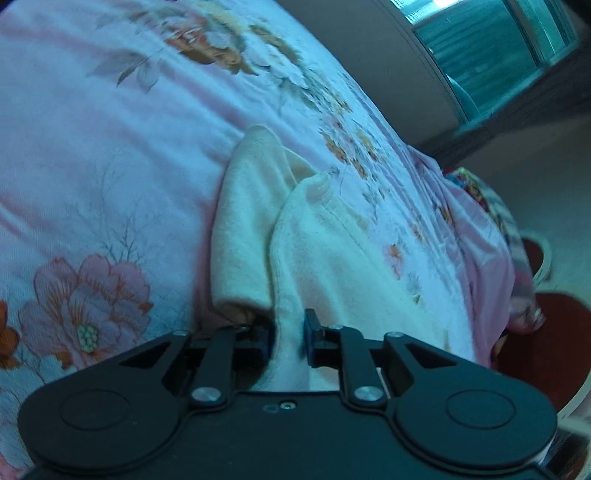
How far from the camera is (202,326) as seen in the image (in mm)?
123

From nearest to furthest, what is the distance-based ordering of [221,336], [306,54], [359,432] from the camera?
[359,432]
[221,336]
[306,54]

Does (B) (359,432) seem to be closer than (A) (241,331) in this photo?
Yes

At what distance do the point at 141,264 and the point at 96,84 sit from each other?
0.128 meters

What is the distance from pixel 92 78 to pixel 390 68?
177.5 cm

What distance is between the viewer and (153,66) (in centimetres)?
16.3

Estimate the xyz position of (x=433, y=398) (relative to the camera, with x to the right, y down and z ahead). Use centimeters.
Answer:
(3.6, 3.7, 5.4)

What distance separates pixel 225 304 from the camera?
11.9 centimetres

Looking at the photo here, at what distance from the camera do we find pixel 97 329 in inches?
3.40

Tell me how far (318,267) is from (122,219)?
121 mm

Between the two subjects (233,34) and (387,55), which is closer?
(233,34)

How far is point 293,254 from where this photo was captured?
16.5cm

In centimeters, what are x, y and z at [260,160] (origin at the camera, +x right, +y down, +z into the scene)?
(-2.0, -6.3, 18.5)

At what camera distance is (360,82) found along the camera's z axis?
1452 millimetres

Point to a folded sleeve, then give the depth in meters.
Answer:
[243, 229], 0.149 meters

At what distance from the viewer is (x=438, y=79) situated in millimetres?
1334

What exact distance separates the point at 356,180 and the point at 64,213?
13.03 inches

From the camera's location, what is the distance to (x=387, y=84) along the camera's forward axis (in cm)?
142.6
